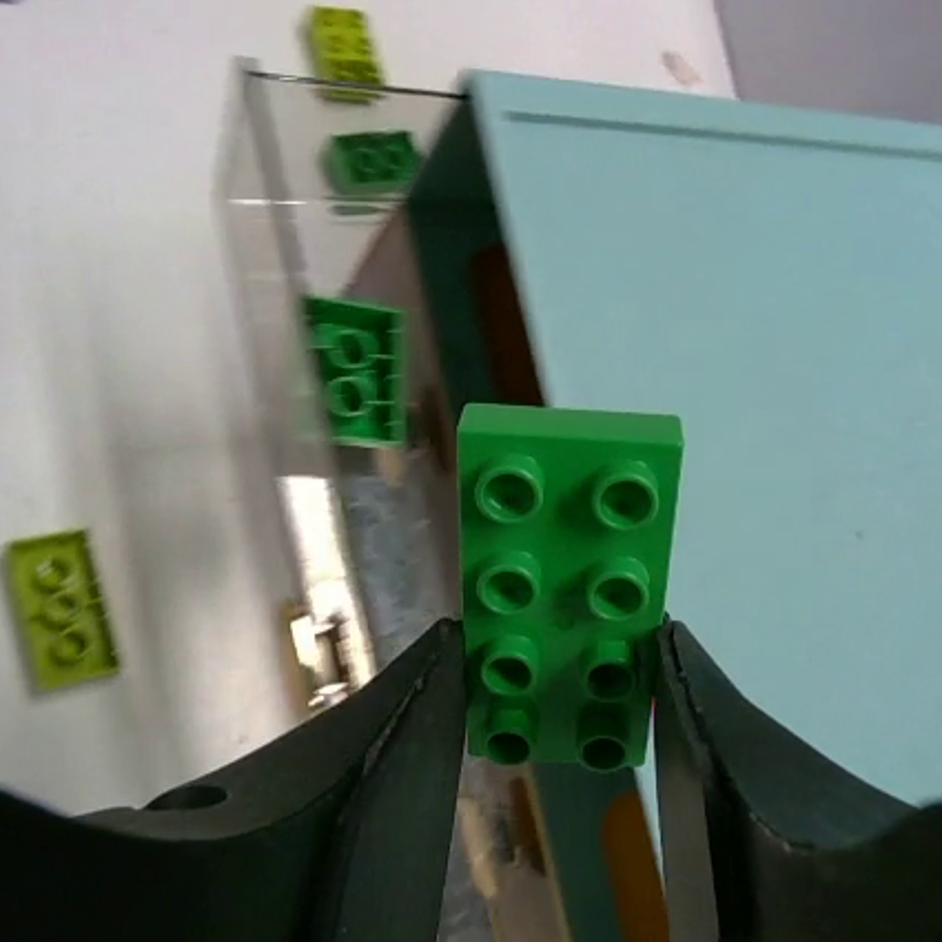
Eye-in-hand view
Question: Viewed from the camera, which direction does the yellow-green lego @ column 340, row 34 move if it trades places with the small dark green lego @ column 566, row 488: left or right?
(1) left (2) right
Answer: 2

Question: If the small dark green lego @ column 566, row 488 were shoved sideways into the yellow-green lego @ column 340, row 34, which side of the small dark green lego @ column 566, row 488 would take the hit, right or left, as the camera sees it?
(1) left (2) right
Answer: 1

Question: To crop the small dark green lego @ column 566, row 488 out of the photo while keeping the yellow-green lego @ column 340, row 34, which edge should you trim from: bottom or top?
(1) bottom (2) top
Answer: 1

